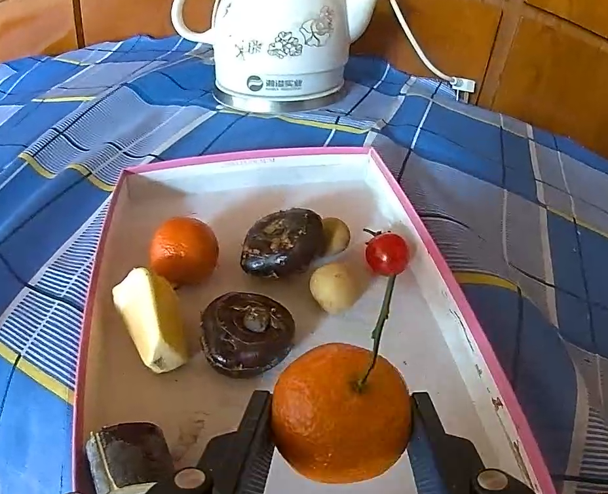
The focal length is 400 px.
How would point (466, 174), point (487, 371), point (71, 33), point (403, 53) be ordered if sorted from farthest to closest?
point (71, 33) > point (403, 53) > point (466, 174) > point (487, 371)

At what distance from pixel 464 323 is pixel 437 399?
41 millimetres

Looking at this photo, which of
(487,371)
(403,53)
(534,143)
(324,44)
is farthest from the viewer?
(403,53)

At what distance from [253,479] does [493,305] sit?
18.2 cm

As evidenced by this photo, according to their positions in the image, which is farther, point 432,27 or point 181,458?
point 432,27

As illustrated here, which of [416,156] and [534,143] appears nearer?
[416,156]

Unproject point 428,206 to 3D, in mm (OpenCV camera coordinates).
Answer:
(88, -30, 276)

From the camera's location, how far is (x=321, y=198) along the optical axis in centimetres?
29.4

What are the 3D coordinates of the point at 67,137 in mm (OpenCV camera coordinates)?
(-243, -119, 352)

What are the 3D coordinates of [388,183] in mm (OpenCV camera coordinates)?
(57, -44, 269)

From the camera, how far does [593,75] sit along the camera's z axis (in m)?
0.416

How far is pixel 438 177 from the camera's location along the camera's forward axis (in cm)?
33.3

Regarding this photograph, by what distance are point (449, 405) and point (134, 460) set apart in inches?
5.78

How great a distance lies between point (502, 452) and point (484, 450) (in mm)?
10

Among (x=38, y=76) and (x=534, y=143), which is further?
(x=38, y=76)

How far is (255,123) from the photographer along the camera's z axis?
38.5cm

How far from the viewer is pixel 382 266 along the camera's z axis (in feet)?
0.756

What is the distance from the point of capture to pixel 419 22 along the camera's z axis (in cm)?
47.7

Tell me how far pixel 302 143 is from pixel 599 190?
0.346 meters

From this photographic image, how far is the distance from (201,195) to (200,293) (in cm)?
9.5

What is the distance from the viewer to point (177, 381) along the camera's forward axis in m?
0.183

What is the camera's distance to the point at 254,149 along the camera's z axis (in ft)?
1.144

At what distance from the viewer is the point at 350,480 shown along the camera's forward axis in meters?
0.095
